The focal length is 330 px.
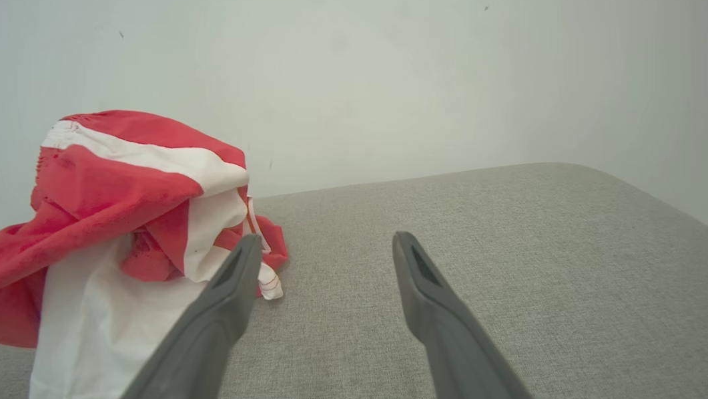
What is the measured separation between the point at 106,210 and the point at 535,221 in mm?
346

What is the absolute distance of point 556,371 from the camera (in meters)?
0.182

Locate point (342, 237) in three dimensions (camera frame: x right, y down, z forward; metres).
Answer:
(-0.011, 0.038, 0.324)

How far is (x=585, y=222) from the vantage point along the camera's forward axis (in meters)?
0.316

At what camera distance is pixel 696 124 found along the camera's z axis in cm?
62.1

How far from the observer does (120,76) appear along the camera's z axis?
1.840 ft

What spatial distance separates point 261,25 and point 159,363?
0.586 meters

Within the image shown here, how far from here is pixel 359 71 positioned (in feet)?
1.893

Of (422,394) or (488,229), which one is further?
(488,229)

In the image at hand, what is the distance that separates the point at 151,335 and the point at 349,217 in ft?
0.749

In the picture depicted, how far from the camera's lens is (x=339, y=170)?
63.8 centimetres

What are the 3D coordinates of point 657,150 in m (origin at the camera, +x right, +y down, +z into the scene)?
(0.581, -0.095, 0.640)

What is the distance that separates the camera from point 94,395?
0.163 metres

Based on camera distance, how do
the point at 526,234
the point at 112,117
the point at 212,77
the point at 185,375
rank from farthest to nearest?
the point at 212,77
the point at 526,234
the point at 112,117
the point at 185,375

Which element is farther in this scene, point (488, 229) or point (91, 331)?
point (488, 229)

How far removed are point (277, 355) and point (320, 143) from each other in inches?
18.17

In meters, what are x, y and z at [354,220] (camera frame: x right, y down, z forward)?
(0.000, 0.023, 0.358)

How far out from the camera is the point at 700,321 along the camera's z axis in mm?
203

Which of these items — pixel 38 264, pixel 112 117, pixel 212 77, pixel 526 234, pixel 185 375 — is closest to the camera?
pixel 185 375

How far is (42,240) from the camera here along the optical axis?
16.1cm

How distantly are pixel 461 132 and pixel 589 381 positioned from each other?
1.643ft

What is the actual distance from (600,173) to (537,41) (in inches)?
10.05
